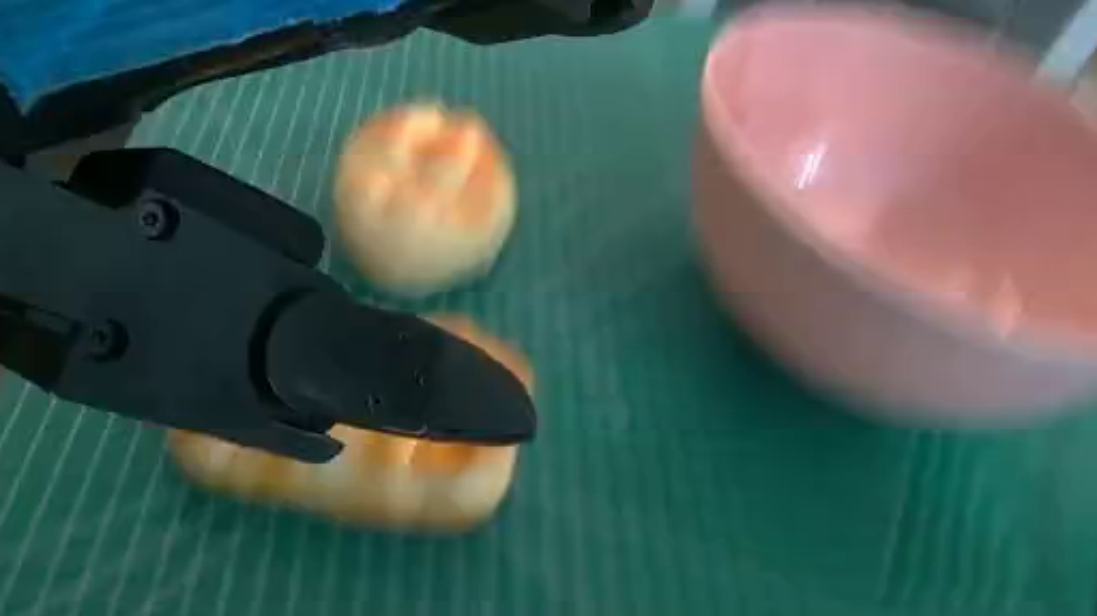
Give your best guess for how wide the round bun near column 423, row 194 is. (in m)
About 0.073m.
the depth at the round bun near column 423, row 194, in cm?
About 31.3cm.
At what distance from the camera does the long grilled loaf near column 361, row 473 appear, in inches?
About 9.5in.
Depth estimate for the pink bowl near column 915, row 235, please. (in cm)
About 39.8cm.
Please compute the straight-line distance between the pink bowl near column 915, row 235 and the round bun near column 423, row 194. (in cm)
About 24.3cm.
